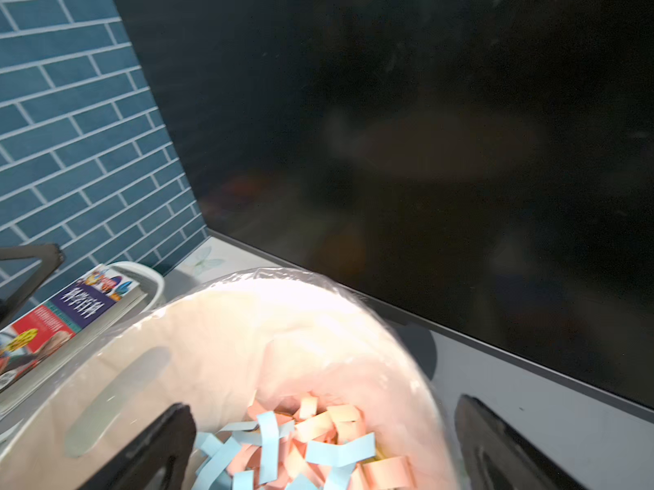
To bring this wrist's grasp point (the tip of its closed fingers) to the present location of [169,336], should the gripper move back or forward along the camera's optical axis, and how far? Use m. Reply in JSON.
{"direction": "forward", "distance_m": 0.142}

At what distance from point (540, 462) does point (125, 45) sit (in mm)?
860

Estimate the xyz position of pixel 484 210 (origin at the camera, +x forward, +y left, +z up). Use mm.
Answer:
(232, -128, 26)

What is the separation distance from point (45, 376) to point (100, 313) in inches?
4.41

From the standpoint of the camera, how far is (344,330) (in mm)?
233

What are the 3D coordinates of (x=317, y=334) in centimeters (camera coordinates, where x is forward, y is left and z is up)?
(26.2, 0.9, -8.1)

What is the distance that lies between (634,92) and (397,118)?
0.129m

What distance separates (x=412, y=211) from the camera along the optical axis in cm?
26.5

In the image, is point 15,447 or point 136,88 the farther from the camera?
point 136,88

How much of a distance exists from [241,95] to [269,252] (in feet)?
0.717

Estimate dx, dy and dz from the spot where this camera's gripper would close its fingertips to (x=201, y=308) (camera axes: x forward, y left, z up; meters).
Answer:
(0.148, 0.110, -0.001)

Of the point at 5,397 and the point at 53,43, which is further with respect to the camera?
the point at 53,43

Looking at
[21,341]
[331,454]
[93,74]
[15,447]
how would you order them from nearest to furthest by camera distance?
[15,447], [331,454], [21,341], [93,74]

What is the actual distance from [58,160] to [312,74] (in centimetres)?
60.7

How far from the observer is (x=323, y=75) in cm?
23.7

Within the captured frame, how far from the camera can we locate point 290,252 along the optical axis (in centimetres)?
40.9

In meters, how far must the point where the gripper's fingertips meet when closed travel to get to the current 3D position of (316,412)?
0.280

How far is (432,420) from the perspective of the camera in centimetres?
15.5

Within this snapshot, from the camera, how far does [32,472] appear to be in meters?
0.163

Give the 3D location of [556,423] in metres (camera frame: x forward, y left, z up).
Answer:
(0.395, -0.324, -0.236)

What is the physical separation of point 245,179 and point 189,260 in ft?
1.669

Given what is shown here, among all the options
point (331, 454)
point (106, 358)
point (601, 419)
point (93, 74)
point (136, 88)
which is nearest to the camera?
point (106, 358)

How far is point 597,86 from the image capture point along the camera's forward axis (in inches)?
6.34

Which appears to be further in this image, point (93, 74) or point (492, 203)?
point (93, 74)

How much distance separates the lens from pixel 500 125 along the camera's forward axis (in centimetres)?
19.6

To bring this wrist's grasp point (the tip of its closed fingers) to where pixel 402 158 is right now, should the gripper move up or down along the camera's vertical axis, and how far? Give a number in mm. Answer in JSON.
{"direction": "up", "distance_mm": 122}

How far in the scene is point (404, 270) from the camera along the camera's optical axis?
31.2 cm
